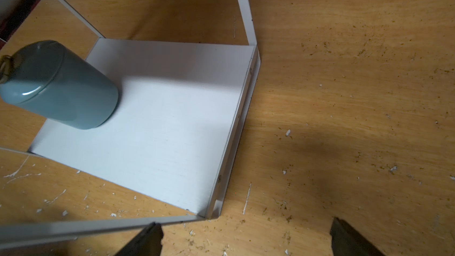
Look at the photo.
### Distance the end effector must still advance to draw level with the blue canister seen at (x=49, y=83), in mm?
~113 millimetres

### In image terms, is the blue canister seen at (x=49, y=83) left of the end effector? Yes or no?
yes

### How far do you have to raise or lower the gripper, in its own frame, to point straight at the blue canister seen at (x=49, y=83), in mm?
45 millimetres up

